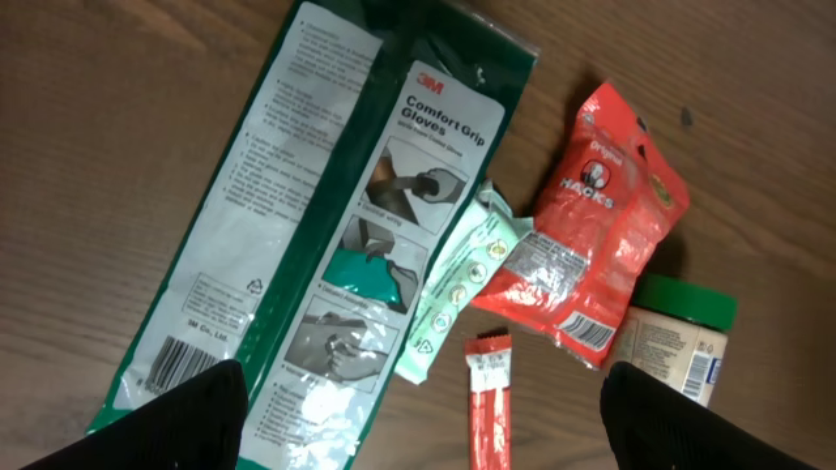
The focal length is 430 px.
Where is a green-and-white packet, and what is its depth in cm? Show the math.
Location: (486, 235)
Endpoints: (397, 362), (507, 206)
Size in the image = sqrt((507 - 397)^2 + (362 - 206)^2) = 191 px
Real size: about 11.6 cm
Depth = focal length * real size / size in the image = 430 * 11.6 / 191 = 26.1 cm
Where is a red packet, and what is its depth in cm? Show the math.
Location: (489, 350)
Endpoints: (470, 402), (510, 402)
Size in the image = 510 - 470 = 40 px
Real size: about 2.8 cm
Depth = focal length * real size / size in the image = 430 * 2.8 / 40 = 30.1 cm
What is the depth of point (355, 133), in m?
0.231
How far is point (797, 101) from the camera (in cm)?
35.7
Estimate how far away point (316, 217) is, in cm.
22.8
